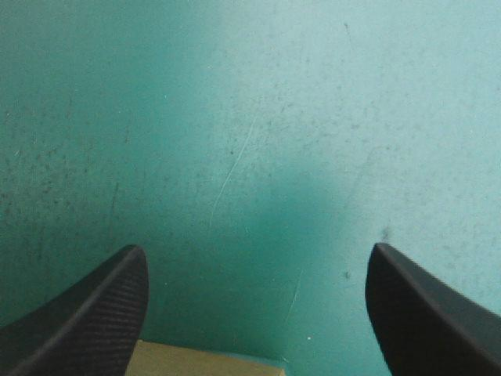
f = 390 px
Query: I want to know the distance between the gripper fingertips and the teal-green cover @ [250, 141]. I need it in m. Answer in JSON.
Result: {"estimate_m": 0.16}
